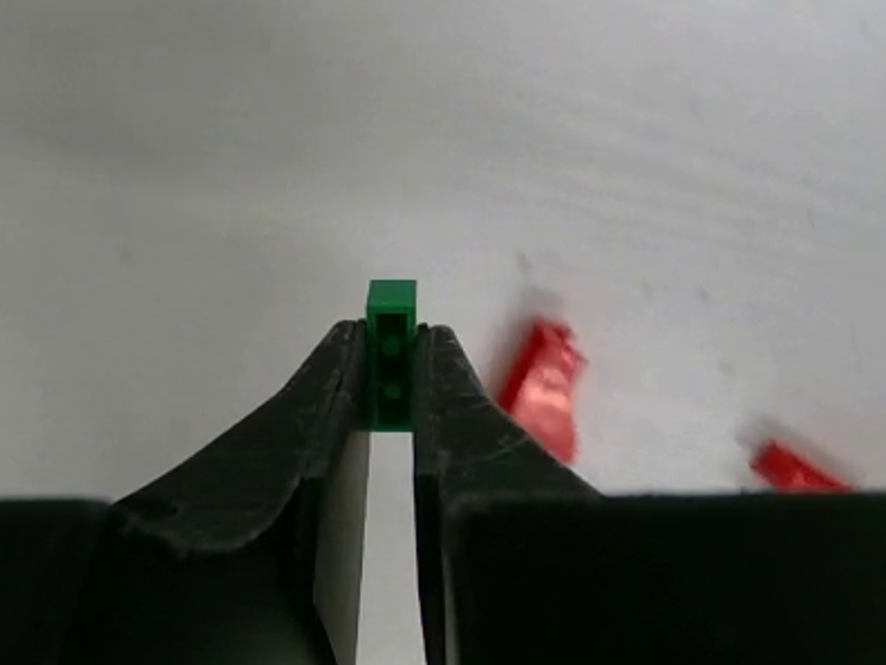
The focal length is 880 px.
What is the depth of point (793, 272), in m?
0.204
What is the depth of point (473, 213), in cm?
19.7
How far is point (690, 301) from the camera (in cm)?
20.5
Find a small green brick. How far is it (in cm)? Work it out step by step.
Location: (390, 296)
Opposite edges: (391, 281), (391, 431)
Size in pixels = 431 - 281 = 150 px
Real size: about 2.4 cm
Depth = focal length * real size / size in pixels = 880 * 2.4 / 150 = 14.1 cm
